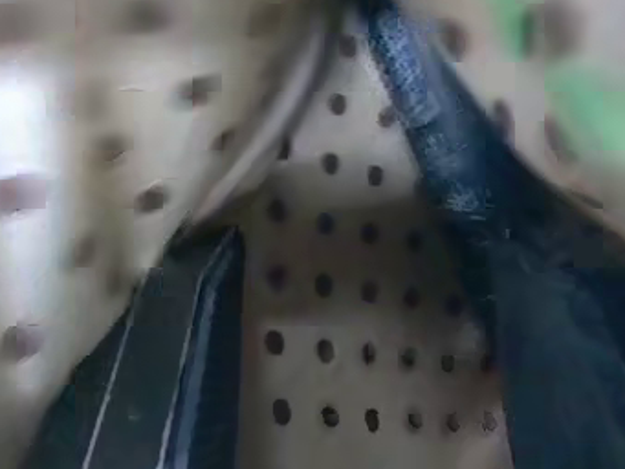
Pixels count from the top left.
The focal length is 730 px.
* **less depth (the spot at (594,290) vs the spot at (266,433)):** the spot at (594,290)
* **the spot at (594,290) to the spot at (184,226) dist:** 4.5cm
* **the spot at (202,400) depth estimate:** 6.8cm
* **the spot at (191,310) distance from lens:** 7.5cm
